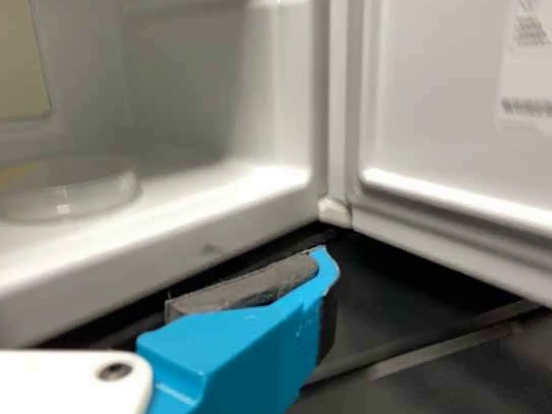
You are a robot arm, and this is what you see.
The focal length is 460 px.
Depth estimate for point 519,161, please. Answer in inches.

8.6

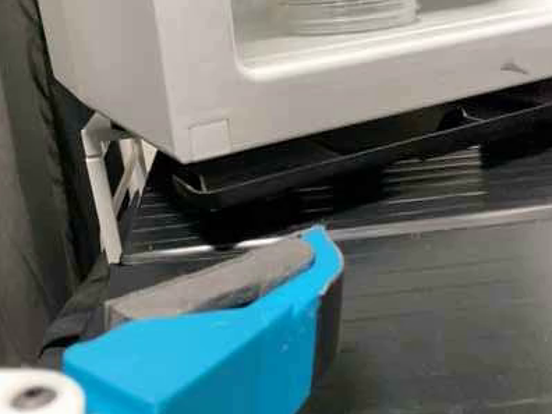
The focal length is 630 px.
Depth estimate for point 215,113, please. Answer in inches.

10.7

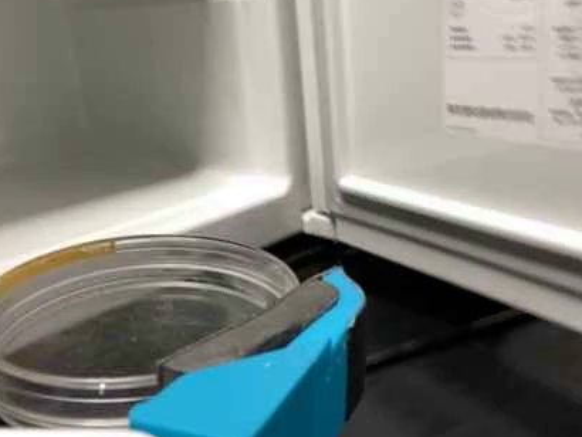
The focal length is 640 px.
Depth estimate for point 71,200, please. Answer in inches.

17.3

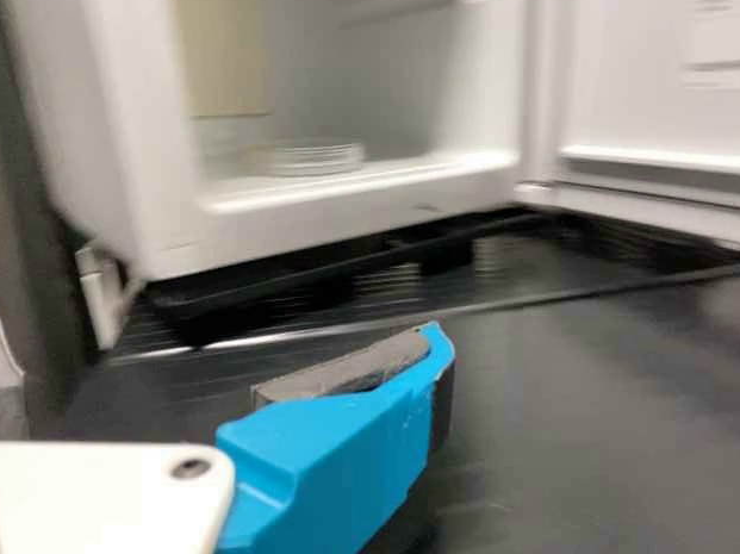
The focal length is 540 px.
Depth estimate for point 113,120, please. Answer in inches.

10.2

